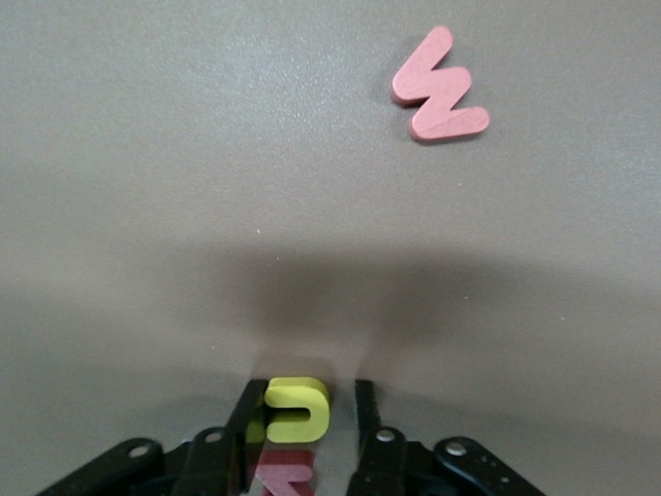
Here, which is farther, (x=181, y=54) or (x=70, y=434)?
(x=70, y=434)

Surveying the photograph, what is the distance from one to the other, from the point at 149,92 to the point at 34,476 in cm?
16.0

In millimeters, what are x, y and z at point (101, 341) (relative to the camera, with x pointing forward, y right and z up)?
(152, -89, -34)

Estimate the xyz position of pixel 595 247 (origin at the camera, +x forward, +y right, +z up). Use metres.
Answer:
(0.143, 0.094, 0.002)

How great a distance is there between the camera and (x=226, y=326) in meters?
0.150

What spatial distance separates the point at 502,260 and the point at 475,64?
68 mm

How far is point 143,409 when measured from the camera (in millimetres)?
157

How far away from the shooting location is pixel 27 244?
14.6cm

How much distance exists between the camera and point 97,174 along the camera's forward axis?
0.462 ft

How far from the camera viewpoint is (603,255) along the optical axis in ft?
0.471

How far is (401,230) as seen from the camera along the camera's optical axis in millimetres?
143

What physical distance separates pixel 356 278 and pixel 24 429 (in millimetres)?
147

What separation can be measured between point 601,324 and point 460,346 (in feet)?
0.175

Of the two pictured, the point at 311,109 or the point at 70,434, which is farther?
the point at 70,434

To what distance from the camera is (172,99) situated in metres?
0.136

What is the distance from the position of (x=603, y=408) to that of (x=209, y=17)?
203 millimetres

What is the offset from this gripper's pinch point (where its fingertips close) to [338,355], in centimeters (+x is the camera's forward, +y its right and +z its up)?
(-1.2, 1.2, 2.3)

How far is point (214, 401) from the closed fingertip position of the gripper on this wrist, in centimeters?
3.8

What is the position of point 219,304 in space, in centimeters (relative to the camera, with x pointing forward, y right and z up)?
(14.9, -4.3, -1.9)

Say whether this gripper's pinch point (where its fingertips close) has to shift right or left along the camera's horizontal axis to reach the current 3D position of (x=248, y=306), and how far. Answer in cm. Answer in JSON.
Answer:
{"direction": "left", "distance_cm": 2.1}

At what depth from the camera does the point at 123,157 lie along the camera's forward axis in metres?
0.140

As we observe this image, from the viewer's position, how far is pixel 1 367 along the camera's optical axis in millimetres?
155

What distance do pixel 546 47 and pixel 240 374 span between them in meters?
0.159

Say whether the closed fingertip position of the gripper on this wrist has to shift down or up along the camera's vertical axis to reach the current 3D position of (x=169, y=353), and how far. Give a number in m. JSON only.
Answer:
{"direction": "up", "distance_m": 0.023}

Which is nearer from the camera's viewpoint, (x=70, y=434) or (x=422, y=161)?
(x=422, y=161)
